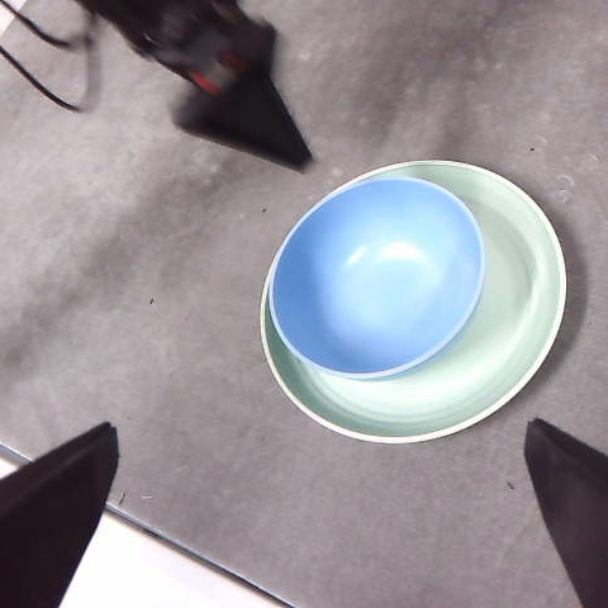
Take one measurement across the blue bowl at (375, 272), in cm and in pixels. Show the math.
True span ≈ 13.1 cm
Edges: (272, 278), (483, 278)
Span in the image = 483 - 272 = 211 px
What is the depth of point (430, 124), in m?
0.451
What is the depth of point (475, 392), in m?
0.343
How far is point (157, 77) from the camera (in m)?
0.610
